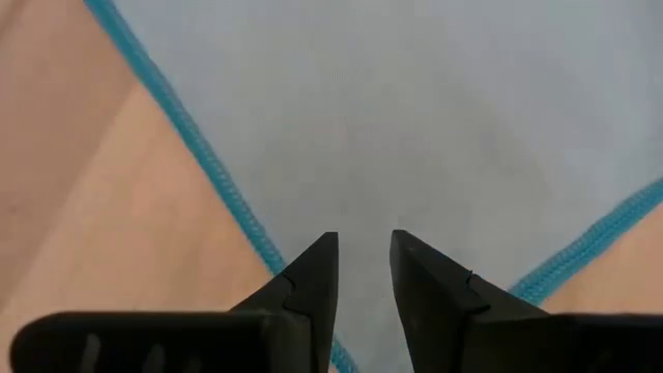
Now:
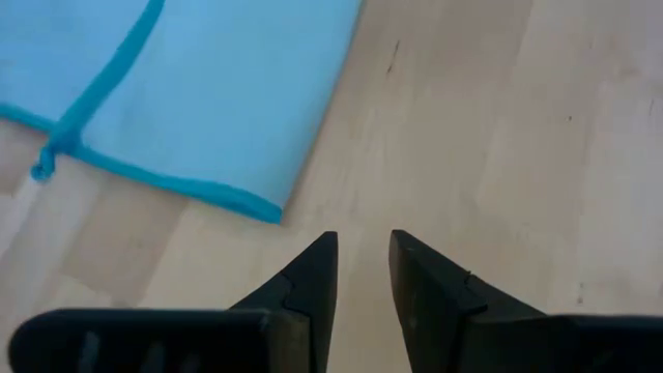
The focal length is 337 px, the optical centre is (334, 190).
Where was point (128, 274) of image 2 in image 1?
[5, 254]
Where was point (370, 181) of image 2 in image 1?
[367, 164]
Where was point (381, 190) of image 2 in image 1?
[380, 177]
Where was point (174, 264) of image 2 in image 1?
[77, 248]
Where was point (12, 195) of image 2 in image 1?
out of view
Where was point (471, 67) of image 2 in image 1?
[525, 22]
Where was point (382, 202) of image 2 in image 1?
[379, 195]
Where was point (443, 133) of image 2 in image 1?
[474, 110]
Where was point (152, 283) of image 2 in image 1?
[42, 271]
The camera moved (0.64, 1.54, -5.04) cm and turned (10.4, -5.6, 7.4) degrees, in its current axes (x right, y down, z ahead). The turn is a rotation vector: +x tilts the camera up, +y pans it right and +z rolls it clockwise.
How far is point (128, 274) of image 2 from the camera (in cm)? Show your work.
Match in image 1: (5, 254)
Lens distortion: small
Corrected for the turn = (5, 254) rotated by (-10.4, 5.6, -7.4) degrees = (61, 352)
Shift in y = 352 - 274 = 78 px
Pixels from centre = 352 - 190 = 162 px
Depth = (focal length * move down - pixels from centre * move ahead) / shift = (337 * 1.54 - 162 * (-5.04)) / 78 = (518.98 - (-816.48)) / 78 = 1335.46 / 78 = 17.1 cm
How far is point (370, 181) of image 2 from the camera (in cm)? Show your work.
Match in image 1: (367, 164)
Lens distortion: small
Corrected for the turn = (367, 164) rotated by (-10.4, 5.6, -7.4) degrees = (401, 219)
Shift in y = 219 - 181 = 38 px
Pixels from centre = 219 - 190 = 29 px
Depth = (focal length * move down - pixels from centre * move ahead) / shift = (337 * 1.54 - 29 * (-5.04)) / 38 = (518.98 - (-146.16)) / 38 = 665.14 / 38 = 17.5 cm
